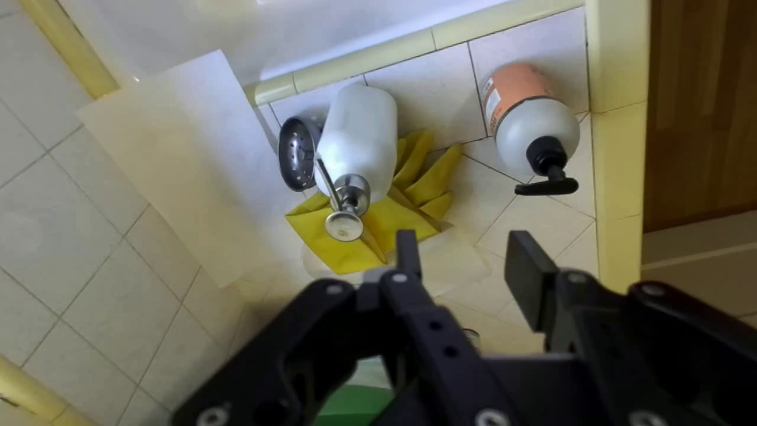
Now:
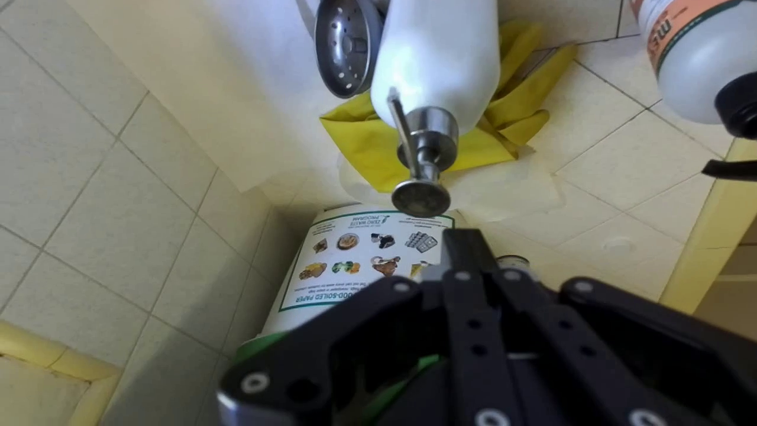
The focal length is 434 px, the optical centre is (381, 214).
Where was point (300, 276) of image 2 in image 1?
hidden
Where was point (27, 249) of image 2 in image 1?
[49, 316]
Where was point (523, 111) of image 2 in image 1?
[433, 192]
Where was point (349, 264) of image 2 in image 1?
hidden
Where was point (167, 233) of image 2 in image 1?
[156, 316]
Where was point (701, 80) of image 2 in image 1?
[516, 145]
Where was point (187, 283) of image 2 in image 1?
[171, 362]
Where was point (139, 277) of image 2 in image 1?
[132, 351]
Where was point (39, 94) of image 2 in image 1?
[72, 202]
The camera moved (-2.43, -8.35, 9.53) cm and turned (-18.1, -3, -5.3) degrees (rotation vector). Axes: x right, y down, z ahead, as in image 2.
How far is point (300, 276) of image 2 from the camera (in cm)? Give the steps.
Same point in image 1: hidden, so can't triangulate
Estimated depth: about 50.1 cm
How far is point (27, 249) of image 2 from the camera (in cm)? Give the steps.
Same point in image 1: (49, 316)
Lens distortion: small
With the camera's turn undone = (49, 316) rotated by (18.1, 3, 5.3) degrees = (86, 148)
Parallax in y = 148 - 249 = -101 px
Pixels from centre = 148 - 214 = -66 px
Depth = (focal length * move down - pixels from centre * move ahead) / parallax = (434 * (-8.35) - (-66) * 9.53) / (-101) = (-3623.9 - (-628.98)) / (-101) = -2994.92 / (-101) = 29.7 cm
